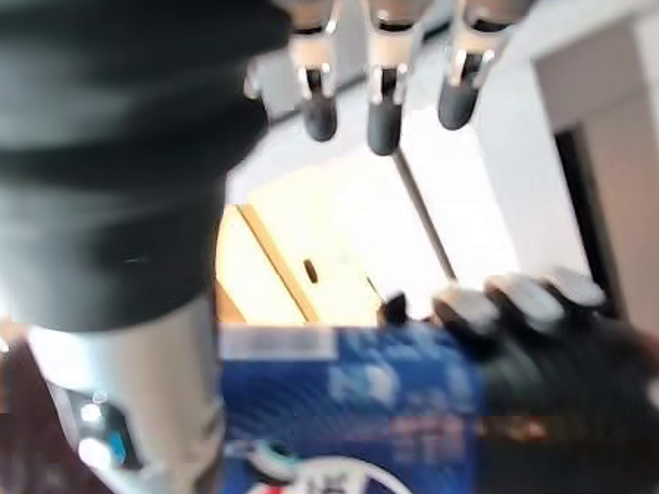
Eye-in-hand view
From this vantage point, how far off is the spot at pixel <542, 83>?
28.4 centimetres
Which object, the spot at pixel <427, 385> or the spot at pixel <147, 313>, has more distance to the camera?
the spot at pixel <427, 385>
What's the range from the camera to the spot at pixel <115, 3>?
4.3 centimetres
